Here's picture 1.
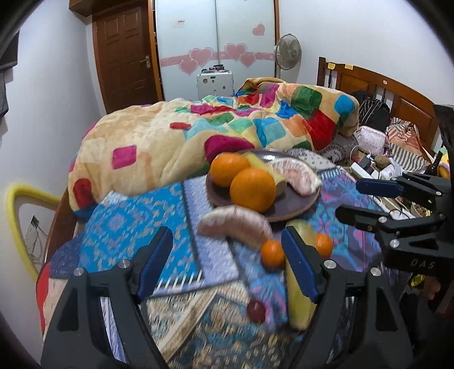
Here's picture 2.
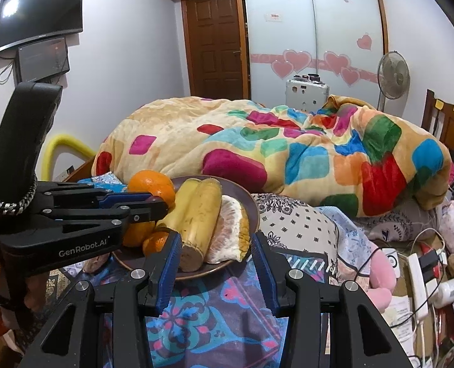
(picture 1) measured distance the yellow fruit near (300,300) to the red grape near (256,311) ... 1.8 inches.
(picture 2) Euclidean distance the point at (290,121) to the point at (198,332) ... 34.4 inches.
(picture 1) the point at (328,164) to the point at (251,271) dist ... 11.1 inches.
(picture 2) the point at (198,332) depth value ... 5.2 inches.
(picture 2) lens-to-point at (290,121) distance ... 32.7 inches.
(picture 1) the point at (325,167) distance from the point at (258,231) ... 9.2 inches.
